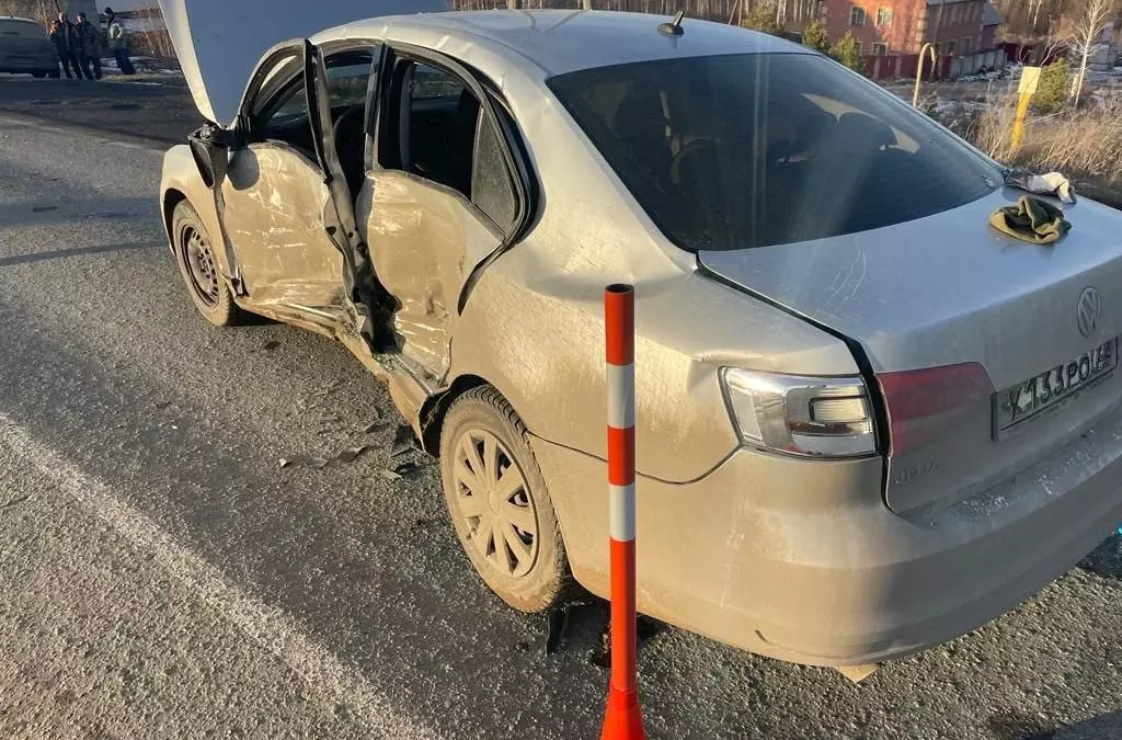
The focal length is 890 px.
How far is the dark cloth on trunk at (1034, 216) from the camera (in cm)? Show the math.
Edge pixels: (999, 207), (1065, 234)
True size ≈ 19.3 cm
Size in pixels = sqrt((1065 - 999)^2 + (234 - 207)^2) = 71 px
Distance = focal length * true size / size in pixels = 890 * 19.3 / 71 = 241.9 cm
